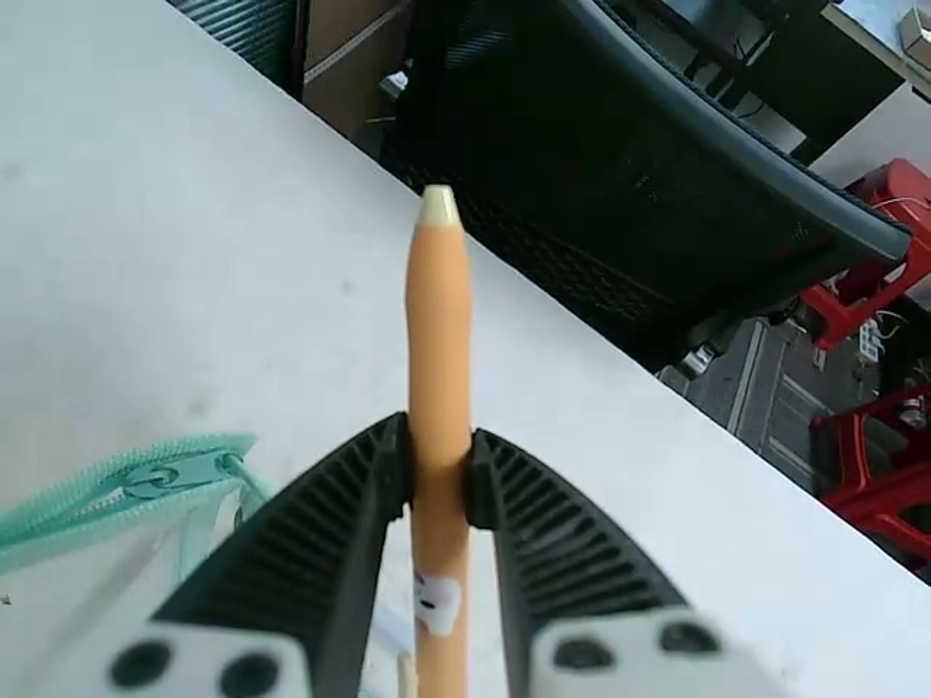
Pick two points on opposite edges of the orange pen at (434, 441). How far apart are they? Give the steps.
Physical size: about 1.2 cm
Edges: (412, 441), (470, 441)
Size in the image = 470 - 412 = 58 px
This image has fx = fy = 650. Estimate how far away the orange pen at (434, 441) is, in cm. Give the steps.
Depth = focal length * physical size / size in the image = 650 * 1.2 / 58 = 13.4 cm
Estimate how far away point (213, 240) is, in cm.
45.3
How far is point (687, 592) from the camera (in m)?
0.456
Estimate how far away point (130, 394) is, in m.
0.381
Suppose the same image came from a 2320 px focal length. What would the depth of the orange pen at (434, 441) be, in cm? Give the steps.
Depth = focal length * physical size / size in the image = 2320 * 1.2 / 58 = 48.0 cm
